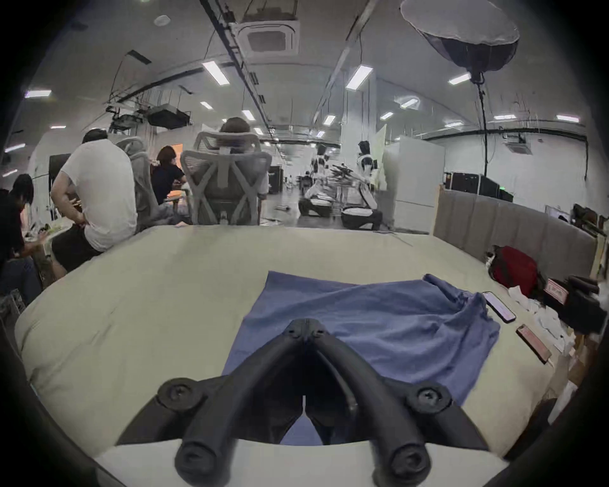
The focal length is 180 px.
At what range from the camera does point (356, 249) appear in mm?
766

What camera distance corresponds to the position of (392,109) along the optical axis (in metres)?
5.13

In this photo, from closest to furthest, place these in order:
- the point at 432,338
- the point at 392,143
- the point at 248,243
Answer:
1. the point at 432,338
2. the point at 248,243
3. the point at 392,143

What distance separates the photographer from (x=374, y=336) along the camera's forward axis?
292 millimetres

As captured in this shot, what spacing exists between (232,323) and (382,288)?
1.172 ft

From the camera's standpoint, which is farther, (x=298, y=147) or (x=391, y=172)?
(x=298, y=147)

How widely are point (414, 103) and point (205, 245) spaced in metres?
8.39

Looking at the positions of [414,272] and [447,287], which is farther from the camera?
[414,272]

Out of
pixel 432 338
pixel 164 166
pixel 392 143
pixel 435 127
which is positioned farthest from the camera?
pixel 435 127

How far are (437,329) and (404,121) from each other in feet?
26.76

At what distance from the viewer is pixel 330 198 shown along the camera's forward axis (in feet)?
12.97

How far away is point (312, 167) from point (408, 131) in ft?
17.87

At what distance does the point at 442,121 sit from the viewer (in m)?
5.00

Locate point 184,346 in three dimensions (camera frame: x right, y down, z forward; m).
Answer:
(-0.215, 0.183, 0.240)

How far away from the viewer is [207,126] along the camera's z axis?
5.51m

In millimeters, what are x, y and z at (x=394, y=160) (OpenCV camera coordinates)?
(1657, -1552, 2873)

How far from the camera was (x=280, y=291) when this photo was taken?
431 millimetres

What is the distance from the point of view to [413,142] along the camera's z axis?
2.47 m

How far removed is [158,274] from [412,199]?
11.443 feet

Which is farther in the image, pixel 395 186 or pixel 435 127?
pixel 435 127

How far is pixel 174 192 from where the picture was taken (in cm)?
136.2

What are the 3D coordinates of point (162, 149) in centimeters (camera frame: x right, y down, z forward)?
(-137.4, -91.1, 122.4)

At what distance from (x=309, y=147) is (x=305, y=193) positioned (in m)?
4.36
